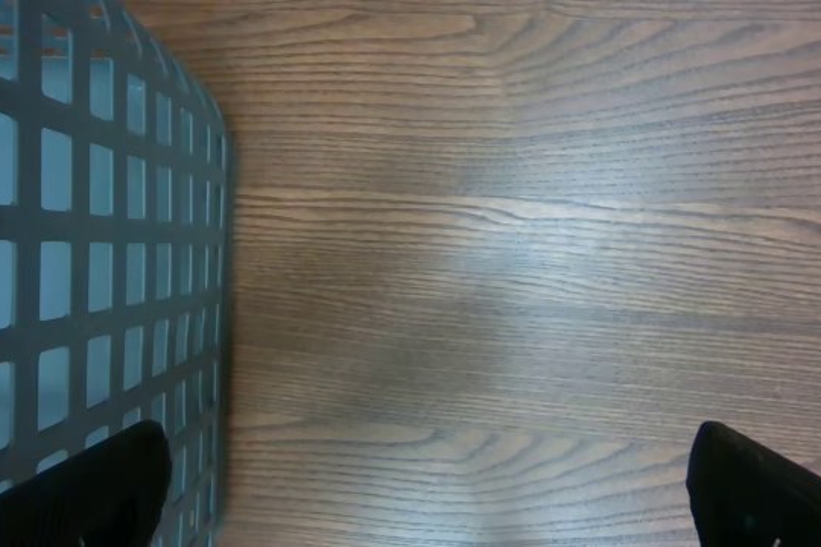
What's the image-vertical offset of the grey basket located at (81, 146) from the gripper's line in the wrist camera?
A: 1.3in down B: 1.3in up

B

left shift needed to align gripper with the grey basket located at (81, 146)?
A: No B: Yes

B

In the direction the gripper is pointing, how far off is the grey basket located at (81, 146)?
A: 8.0in B: 4.8in

B

